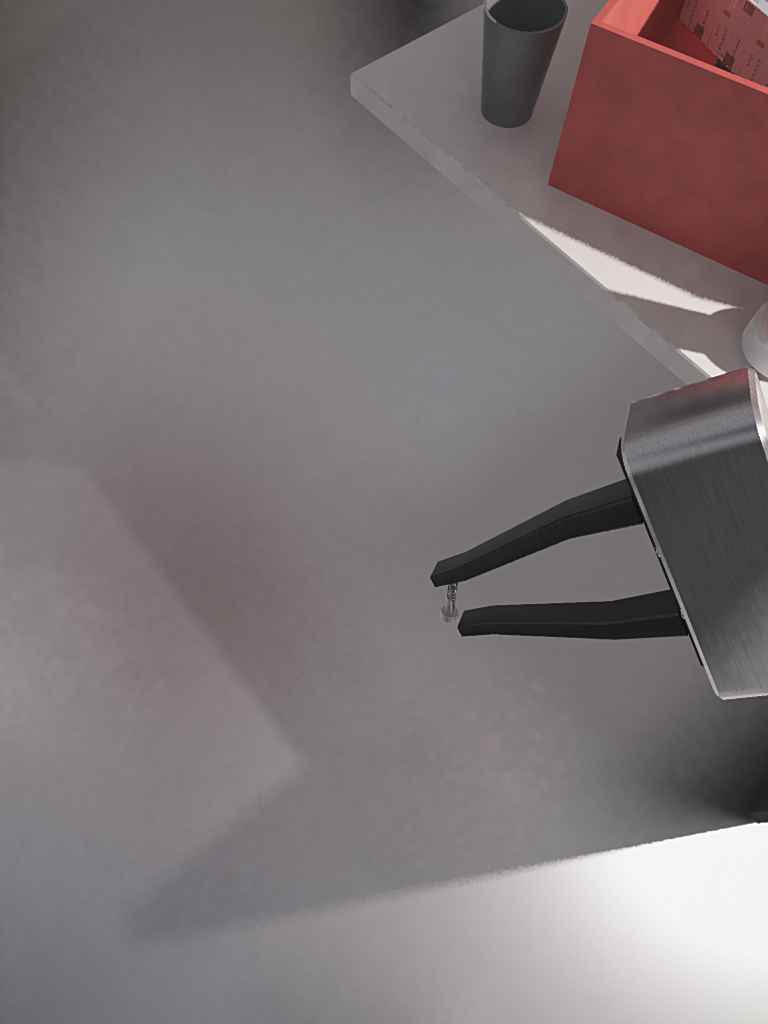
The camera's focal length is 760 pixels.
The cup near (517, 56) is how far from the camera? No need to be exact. 0.75 metres
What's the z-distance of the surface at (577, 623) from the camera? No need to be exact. 0.37 metres
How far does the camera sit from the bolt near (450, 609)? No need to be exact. 0.40 metres
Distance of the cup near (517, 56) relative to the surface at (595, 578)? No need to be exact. 0.84 metres
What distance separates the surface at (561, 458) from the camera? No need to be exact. 1.41 metres
